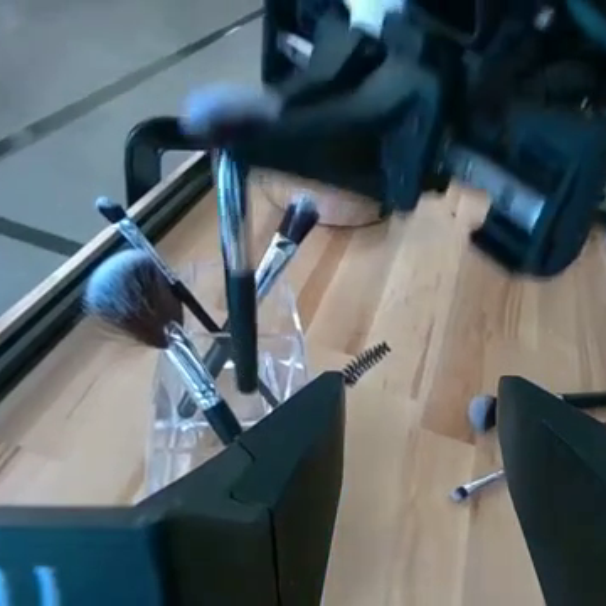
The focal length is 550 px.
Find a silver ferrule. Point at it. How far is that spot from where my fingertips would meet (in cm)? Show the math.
Where the fingertips would meet: pixel (433, 403), depth ≈ 11.0 cm
Silver ferrule: pixel (182, 354), depth ≈ 25.8 cm
Forward = object depth - fingertip depth = 25.8 - 11.0 = 14.8 cm
Right of the fingertips ≈ -10.5 cm
Down from the fingertips ≈ 0.3 cm
Total distance = √(forward² + right² + down²) = √(14.8² + (-10.5)² + 0.3²) = 18.1 cm
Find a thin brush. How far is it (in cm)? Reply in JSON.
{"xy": [111, 209], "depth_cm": 25.8}
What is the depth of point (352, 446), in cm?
34.2
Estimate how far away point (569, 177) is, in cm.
18.5
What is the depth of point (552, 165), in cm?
18.7
